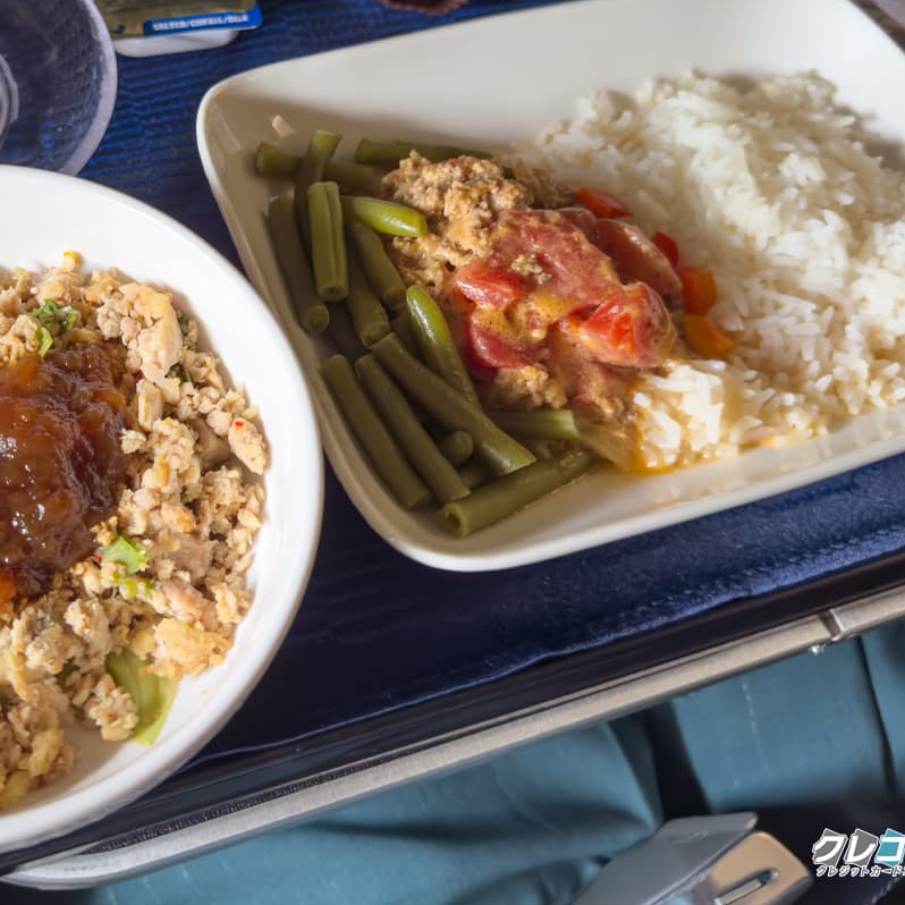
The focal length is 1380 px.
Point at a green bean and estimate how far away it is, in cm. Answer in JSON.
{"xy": [513, 492], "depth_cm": 31.0}
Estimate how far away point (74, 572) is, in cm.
27.3
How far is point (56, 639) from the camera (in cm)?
26.3
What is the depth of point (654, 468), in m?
0.324
